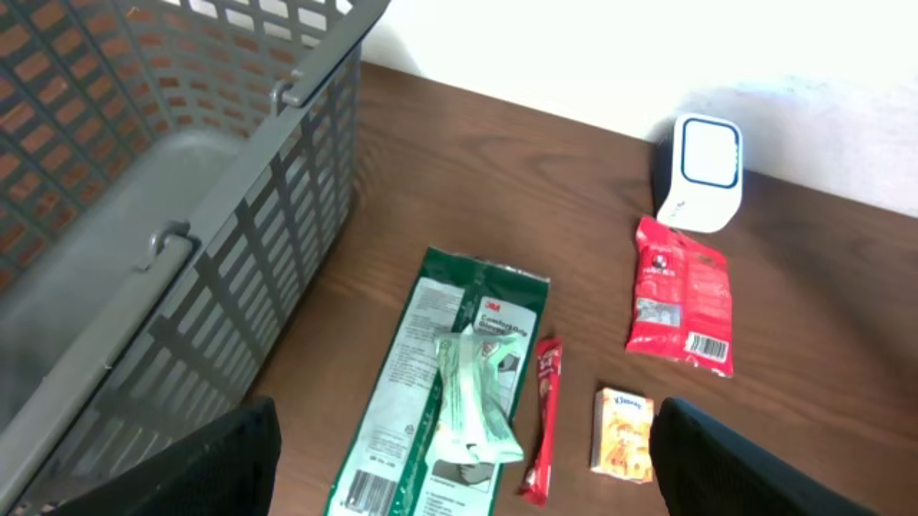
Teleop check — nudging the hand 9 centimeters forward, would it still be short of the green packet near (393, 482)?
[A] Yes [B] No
A
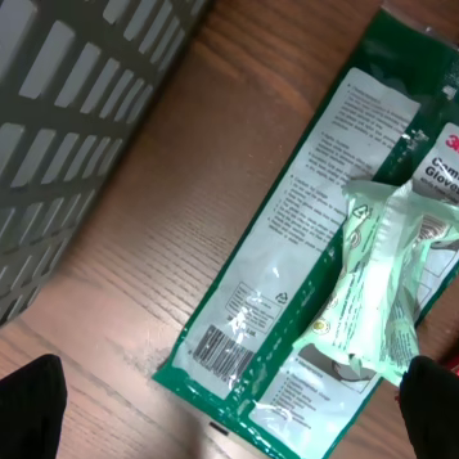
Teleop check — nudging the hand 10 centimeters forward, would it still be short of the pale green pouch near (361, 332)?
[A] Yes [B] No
A
